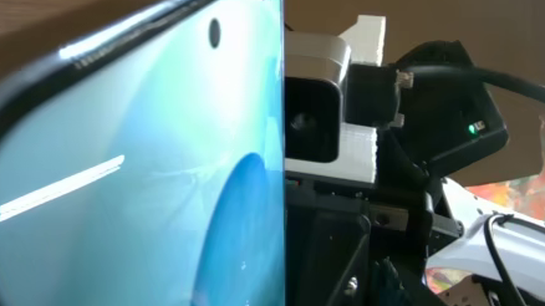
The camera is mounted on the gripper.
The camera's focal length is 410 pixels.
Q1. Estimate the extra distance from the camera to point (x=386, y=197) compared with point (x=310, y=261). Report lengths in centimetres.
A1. 3 centimeters

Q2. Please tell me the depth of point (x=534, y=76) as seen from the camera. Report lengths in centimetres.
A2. 84 centimeters

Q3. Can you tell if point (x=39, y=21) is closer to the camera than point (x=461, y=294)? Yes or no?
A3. yes

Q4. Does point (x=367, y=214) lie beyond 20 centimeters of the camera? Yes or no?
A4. no

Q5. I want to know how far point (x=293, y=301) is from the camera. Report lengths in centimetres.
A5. 12 centimeters

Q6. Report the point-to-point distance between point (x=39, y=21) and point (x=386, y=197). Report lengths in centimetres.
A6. 27 centimeters

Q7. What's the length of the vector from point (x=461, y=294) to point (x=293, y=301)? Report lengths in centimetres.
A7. 37 centimeters

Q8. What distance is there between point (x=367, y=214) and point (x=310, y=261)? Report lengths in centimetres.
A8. 3 centimeters

